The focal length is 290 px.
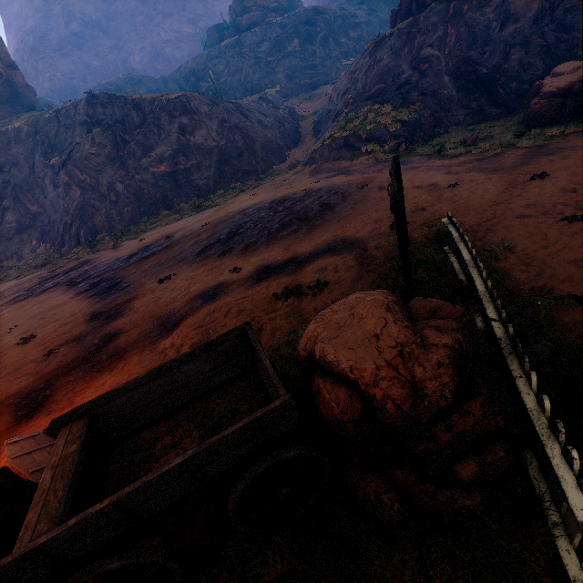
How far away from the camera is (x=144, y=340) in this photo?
8141 millimetres

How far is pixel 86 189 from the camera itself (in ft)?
92.6

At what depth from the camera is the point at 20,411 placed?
23.1 feet

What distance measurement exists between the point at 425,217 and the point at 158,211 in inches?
966

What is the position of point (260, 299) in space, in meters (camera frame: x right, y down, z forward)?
(-0.85, 0.21, 7.85)

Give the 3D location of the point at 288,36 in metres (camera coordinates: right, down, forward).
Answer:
(-0.56, -44.90, 51.41)

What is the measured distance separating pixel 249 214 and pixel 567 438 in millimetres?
16298

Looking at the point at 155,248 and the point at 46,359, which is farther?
the point at 155,248

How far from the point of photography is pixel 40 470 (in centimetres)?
463

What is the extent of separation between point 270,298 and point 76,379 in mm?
5399

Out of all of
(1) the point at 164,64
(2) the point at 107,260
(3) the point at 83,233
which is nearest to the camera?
(2) the point at 107,260

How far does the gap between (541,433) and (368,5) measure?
8156 centimetres

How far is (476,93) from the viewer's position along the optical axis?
1939cm

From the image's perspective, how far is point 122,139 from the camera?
29812 millimetres

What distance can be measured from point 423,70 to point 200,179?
20348 mm

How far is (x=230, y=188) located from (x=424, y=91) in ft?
56.7

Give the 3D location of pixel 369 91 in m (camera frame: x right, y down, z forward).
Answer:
(6.66, -17.11, 24.94)

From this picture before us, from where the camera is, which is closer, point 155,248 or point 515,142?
point 515,142

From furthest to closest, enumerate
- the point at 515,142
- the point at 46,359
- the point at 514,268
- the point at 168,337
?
1. the point at 515,142
2. the point at 46,359
3. the point at 168,337
4. the point at 514,268

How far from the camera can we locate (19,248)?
30234 mm

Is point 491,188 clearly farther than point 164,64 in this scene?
No

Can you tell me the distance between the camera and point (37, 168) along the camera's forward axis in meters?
32.8

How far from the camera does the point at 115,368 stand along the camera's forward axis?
7.37m
